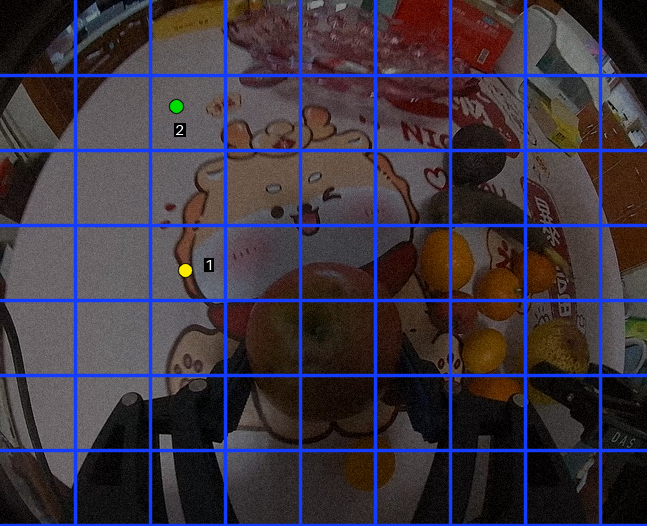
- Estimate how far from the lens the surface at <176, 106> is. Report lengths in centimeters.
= 18
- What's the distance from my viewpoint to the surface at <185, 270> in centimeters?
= 15
